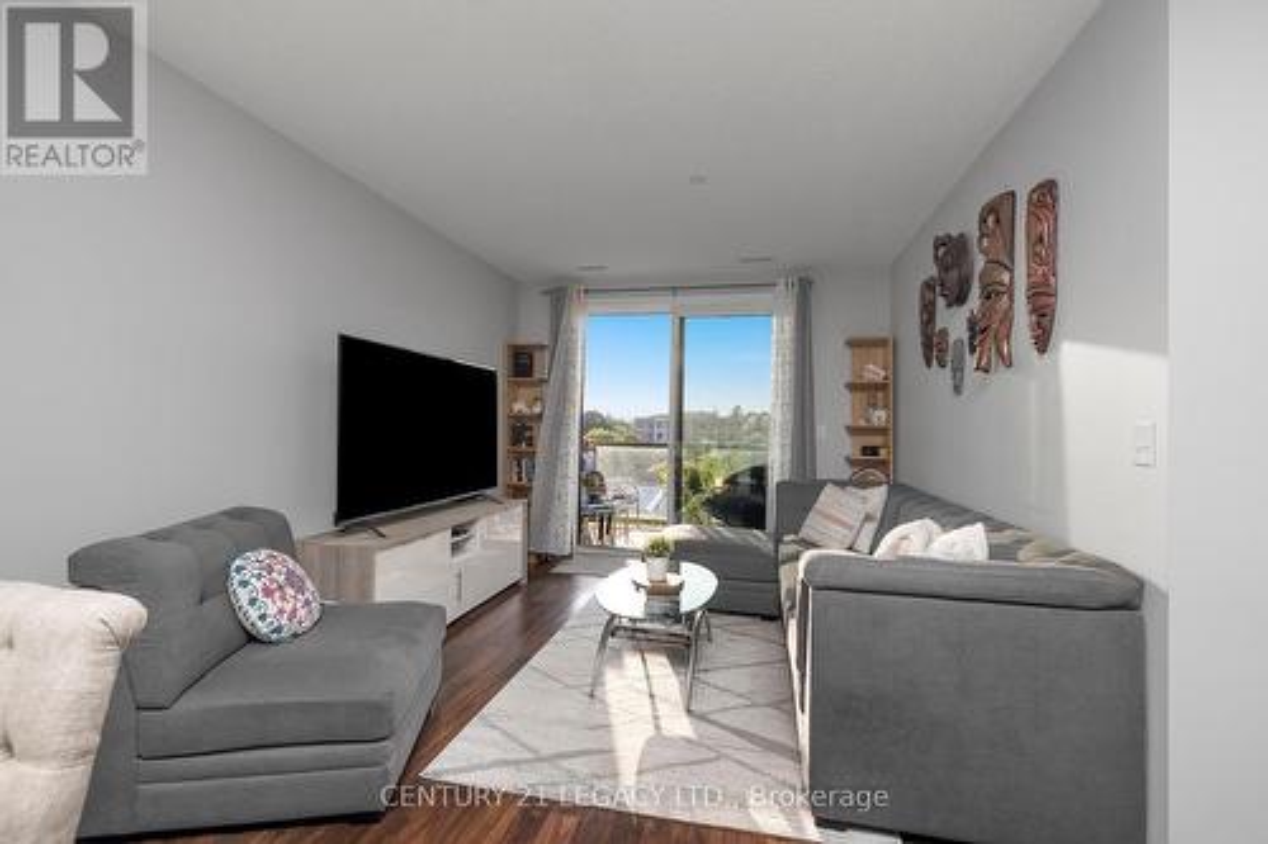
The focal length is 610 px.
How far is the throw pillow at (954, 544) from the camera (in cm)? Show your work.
Endpoints: (927, 548), (989, 548)
Physical size ≈ 21.5 cm
Apparent size = 989 - 927 = 62 px
Distance from the camera = focal length × physical size / apparent size = 610 × 21.5 / 62 = 211.5 cm
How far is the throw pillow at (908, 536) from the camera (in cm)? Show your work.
Endpoints: (872, 555), (943, 528)
Physical size ≈ 28.1 cm
Apparent size = √((943 - 872)² + (555 - 528)²) = 76 px
Distance from the camera = focal length × physical size / apparent size = 610 × 28.1 / 76 = 225.5 cm
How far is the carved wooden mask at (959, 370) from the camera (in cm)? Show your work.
Endpoints: (958, 337), (957, 395)
Physical size ≈ 32.3 cm
Apparent size = √((958 - 957)² + (395 - 337)²) = 58 px
Distance from the camera = focal length × physical size / apparent size = 610 × 32.3 / 58 = 339.7 cm
